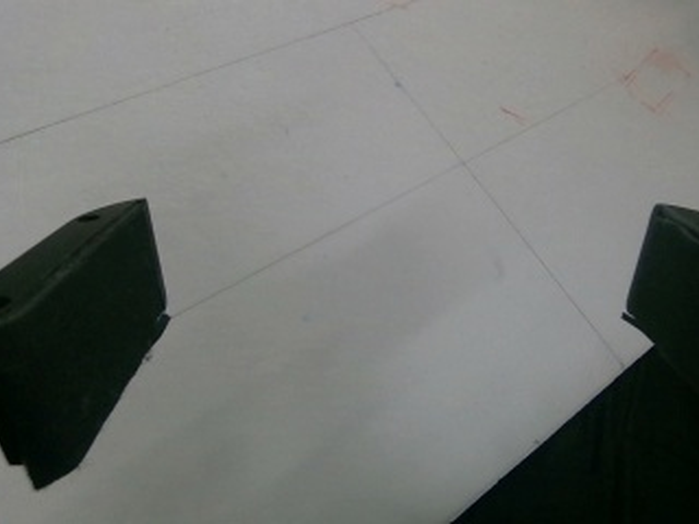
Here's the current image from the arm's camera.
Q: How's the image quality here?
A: It's dim and a bit soft and grainy, but the lines on the surface are still readable.
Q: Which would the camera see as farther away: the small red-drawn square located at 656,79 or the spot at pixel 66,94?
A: small red-drawn square located at 656,79
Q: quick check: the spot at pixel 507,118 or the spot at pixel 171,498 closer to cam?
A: spot at pixel 171,498
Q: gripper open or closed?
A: Open, jaws wide apart
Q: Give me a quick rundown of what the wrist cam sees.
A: Two dark gripper jaws sit at the left and right edges over a pale, flat surface with thin dark lines crossing it. There are some faint reddish marks toward the top, including a rough square outline at the upper right, and a dark area fills the bottom right corner. No loose objects are visible between the jaws.
